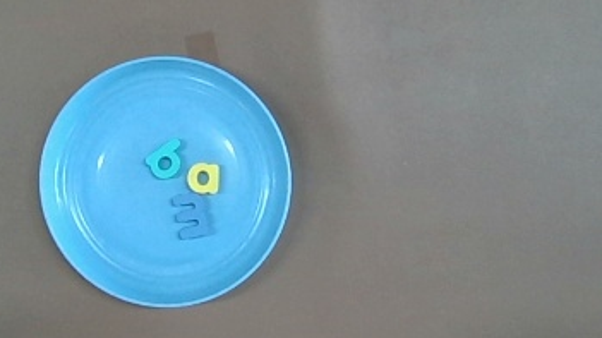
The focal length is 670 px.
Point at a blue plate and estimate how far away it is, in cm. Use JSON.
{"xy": [141, 247], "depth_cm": 54.3}
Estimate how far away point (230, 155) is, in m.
0.541
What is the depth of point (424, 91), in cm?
54.5
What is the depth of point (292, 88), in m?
0.544
